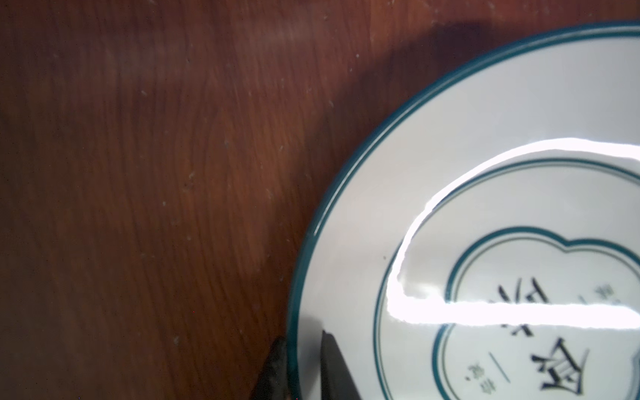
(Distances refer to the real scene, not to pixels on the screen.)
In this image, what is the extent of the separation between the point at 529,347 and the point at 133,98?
0.567 feet

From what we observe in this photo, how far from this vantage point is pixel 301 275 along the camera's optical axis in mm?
85

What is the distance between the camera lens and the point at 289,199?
0.100m

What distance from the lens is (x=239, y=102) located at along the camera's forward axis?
0.093 meters

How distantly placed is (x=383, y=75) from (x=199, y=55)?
73mm

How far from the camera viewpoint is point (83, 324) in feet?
0.271

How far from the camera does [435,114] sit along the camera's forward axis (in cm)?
8.8

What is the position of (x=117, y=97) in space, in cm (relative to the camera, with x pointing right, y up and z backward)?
(-6.9, 3.2, -8.2)

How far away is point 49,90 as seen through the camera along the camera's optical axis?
7.6 centimetres

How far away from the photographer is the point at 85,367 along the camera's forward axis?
8.3 cm

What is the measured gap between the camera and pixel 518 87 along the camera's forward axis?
9.0 cm

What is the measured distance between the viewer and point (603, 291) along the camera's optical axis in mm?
107

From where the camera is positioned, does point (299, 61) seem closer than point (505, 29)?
Yes

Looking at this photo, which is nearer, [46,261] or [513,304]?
[46,261]

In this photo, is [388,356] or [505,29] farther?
[505,29]

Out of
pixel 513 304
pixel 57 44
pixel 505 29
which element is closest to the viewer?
pixel 57 44

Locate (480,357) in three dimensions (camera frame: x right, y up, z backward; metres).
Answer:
(0.063, -0.058, -0.103)

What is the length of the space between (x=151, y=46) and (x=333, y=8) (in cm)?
6.9

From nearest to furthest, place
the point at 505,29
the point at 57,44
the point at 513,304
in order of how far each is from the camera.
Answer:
the point at 57,44 < the point at 513,304 < the point at 505,29

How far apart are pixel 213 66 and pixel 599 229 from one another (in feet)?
0.518

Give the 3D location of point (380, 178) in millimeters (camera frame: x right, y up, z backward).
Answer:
(20, 7, -88)

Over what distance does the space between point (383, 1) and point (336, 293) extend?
0.363 ft
